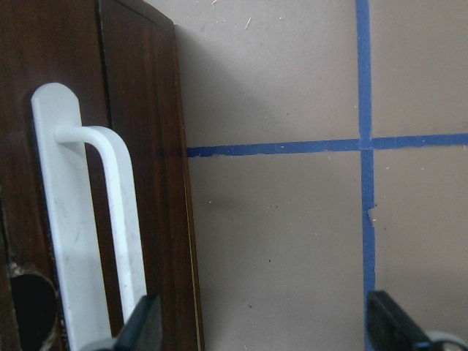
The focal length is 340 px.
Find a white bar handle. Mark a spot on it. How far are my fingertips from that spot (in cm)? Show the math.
Where the fingertips would meet: pixel (261, 300), depth ~ 16.0 cm
White bar handle: pixel (62, 137), depth ~ 16.0 cm
Forward = object depth - fingertip depth = 16.0 - 16.0 = 0.0 cm
Right of the fingertips ~ -9.4 cm
Down from the fingertips ~ -7.7 cm
Distance = sqrt(forward**2 + right**2 + down**2) = sqrt(0.0**2 + (-9.4)**2 + (-7.7)**2) = 12.2 cm
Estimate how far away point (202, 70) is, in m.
0.306
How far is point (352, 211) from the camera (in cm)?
28.9
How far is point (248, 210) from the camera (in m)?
0.313
